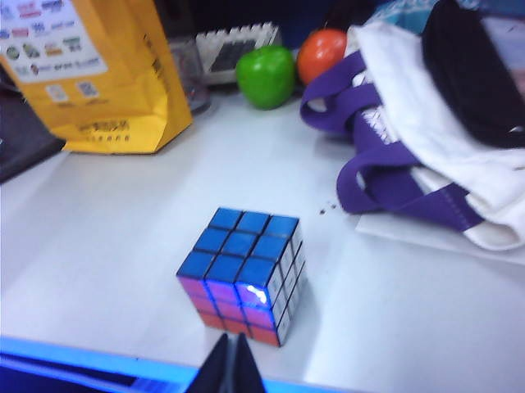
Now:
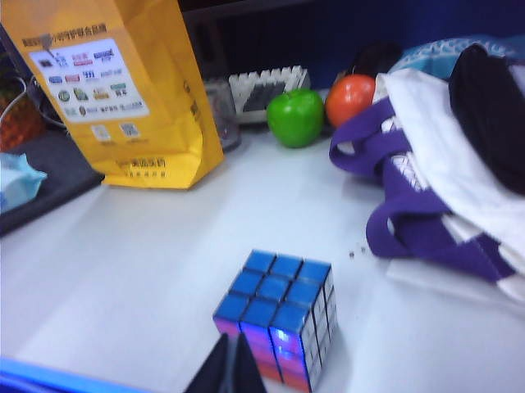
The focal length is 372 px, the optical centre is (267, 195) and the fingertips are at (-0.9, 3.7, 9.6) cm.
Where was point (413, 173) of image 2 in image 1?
[383, 127]
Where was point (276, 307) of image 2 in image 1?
[243, 261]
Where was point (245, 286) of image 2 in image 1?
[211, 243]
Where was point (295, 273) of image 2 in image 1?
[262, 228]
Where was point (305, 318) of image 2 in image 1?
[272, 270]
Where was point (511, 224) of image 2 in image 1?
[479, 173]
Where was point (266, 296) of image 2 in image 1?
[232, 252]
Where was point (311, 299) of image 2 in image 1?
[278, 252]
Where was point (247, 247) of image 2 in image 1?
[214, 207]
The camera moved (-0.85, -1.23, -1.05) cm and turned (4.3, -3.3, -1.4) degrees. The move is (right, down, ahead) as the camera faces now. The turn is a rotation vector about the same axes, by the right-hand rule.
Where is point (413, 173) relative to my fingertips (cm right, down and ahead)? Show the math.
Same point in image 1: (383, 127)
Lens distortion: small
Without the rotation = (383, 127) rotated by (-4.3, 3.3, 1.4) degrees = (407, 158)
Disparity in y = 158 − 173 = -15 px
Pixels from centre = 158 − 195 = -37 px
Depth = (focal length × move down − pixels from centre × move ahead) / disparity = (372 × (-1.23) − (-37) × (-1.05)) / (-15) = (-457.56 − 38.85) / (-15) = -496.41 / (-15) = 33.1 cm
Right of the camera = (x − centre x) × depth / focal length = (413 − 267) × 33.1 / 372 = 13.0 cm
Down from the camera = (y − centre y) × depth / focal length = (173 − 195) × 33.1 / 372 = -2.0 cm
Offset = (right, down, depth) − fingertips = (13.0, -2.0, 33.1) − (-0.9, 3.7, 9.6) = (13.9, -5.7, 23.5) cm
If I closed now, would that point be between the fingertips? no
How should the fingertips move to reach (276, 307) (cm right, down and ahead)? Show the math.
Same point in image 1: (243, 261)
Lens distortion: small
Without the rotation = (243, 261) rotated by (-4.3, 3.3, 1.4) degrees = (262, 290)
Disparity in y = 290 − 307 = -17 px
Pixels from centre = 290 − 195 = 95 px
Depth = (focal length × move down − pixels from centre × move ahead) / disparity = (372 × (-1.23) − 95 × (-1.05)) / (-17) = (-457.56 − (-99.75)) / (-17) = -357.81 / (-17) = 21.0 cm
Right of the camera = (x − centre x) × depth / focal length = (276 − 267) × 21.0 / 372 = 0.5 cm
Down from the camera = (y − centre y) × depth / focal length = (307 − 195) × 21.0 / 372 = 6.3 cm
Offset = (right, down, depth) − fingertips = (0.5, 6.3, 21.0) − (-0.9, 3.7, 9.6) = (1.4, 2.6, 11.4) cm
If I closed now, would that point be between the fingertips? no
